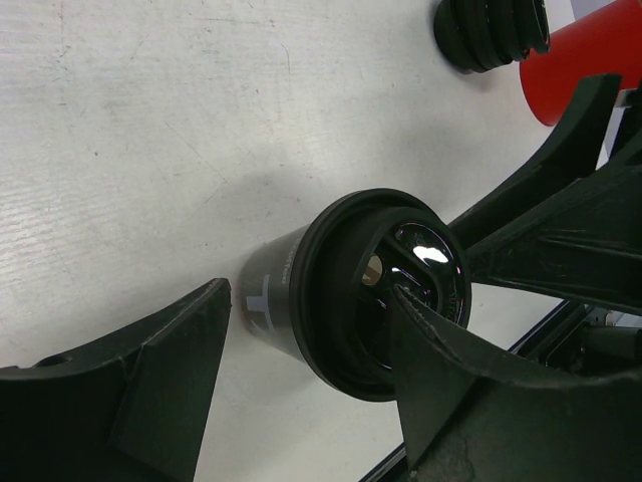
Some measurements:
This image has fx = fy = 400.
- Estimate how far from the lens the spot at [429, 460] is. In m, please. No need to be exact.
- ~0.09 m
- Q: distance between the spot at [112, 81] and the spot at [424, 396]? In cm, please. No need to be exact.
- ~21 cm
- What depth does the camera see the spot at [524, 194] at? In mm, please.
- ~206 mm
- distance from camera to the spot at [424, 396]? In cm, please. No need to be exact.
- ~9 cm
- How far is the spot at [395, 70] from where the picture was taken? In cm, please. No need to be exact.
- ~33 cm
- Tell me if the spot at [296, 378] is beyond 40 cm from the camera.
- nope
